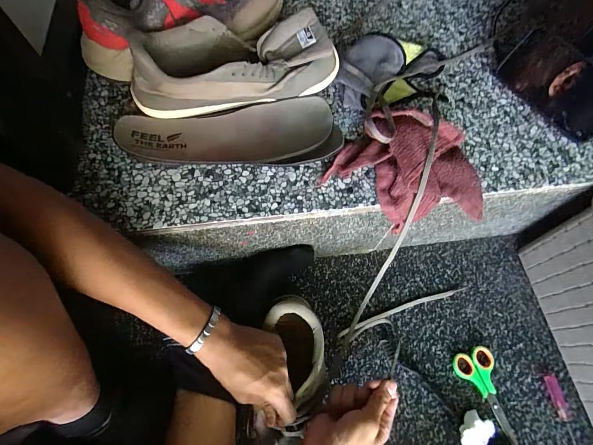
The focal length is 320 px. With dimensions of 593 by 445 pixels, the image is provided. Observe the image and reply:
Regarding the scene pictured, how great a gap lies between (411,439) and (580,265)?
0.343 m

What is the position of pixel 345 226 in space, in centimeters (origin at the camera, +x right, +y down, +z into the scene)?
(6.9, 0.5, 44.6)

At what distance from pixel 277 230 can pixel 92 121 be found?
0.295 m

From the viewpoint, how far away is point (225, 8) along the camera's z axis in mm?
454

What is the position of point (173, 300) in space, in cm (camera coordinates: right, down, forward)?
(-13.3, 8.5, 34.4)

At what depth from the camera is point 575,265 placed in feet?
1.495

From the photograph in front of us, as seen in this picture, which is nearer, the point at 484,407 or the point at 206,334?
the point at 206,334

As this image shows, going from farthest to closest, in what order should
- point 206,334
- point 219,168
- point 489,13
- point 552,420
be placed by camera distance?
point 489,13 → point 552,420 → point 219,168 → point 206,334

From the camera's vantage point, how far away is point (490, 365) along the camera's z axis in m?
0.489

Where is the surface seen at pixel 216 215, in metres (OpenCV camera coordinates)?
(-0.097, -0.008, 0.389)

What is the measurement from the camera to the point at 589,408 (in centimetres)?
46.5

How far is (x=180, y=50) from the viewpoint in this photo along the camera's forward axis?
16.64 inches

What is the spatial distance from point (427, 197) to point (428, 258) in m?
0.200

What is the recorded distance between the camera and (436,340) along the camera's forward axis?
509 millimetres

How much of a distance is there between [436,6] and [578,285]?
0.513 meters

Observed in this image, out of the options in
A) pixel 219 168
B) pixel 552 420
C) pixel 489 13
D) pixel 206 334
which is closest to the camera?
pixel 206 334

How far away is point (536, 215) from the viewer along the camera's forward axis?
51.4 cm

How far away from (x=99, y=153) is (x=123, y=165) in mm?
40

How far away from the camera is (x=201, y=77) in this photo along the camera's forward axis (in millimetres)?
375

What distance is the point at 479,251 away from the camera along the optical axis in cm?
57.3

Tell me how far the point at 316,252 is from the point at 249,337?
0.187 m

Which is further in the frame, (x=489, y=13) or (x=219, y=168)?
(x=489, y=13)

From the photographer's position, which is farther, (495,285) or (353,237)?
(495,285)
